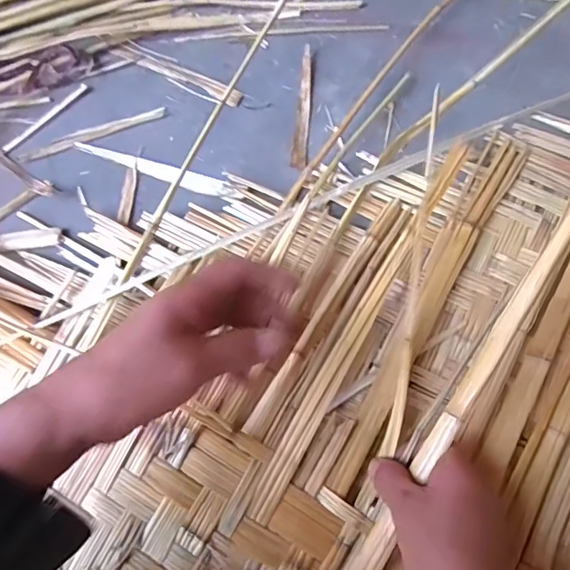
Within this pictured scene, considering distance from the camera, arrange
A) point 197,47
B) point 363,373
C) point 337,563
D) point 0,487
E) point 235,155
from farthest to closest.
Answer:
point 197,47 > point 235,155 > point 363,373 > point 337,563 > point 0,487

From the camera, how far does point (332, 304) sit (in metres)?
0.44

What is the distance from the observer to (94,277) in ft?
1.44

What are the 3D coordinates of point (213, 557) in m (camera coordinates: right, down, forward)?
(-0.054, 0.206, 0.386)

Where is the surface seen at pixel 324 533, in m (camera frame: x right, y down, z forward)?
(0.029, 0.187, 0.385)

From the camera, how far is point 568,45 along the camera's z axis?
545mm

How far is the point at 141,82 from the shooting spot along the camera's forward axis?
55.0cm

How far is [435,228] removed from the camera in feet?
1.54

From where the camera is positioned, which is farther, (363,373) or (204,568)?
(363,373)

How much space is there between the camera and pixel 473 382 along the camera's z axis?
363 millimetres

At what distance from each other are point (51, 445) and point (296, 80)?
0.43m

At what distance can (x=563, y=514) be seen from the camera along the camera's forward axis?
0.39 metres

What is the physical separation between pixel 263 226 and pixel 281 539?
255 mm

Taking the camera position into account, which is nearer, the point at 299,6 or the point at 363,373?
the point at 363,373

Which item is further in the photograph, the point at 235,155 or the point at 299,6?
the point at 299,6

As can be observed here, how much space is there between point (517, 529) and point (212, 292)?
0.972ft

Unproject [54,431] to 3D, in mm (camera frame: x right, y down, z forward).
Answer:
(-113, 71, 250)

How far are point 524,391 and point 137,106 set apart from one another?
0.46m

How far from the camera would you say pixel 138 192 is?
1.661 ft

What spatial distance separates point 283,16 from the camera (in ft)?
1.86

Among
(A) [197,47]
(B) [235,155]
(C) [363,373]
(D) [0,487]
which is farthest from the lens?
(A) [197,47]

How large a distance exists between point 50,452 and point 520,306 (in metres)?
0.31

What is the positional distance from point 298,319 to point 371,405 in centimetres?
9.6
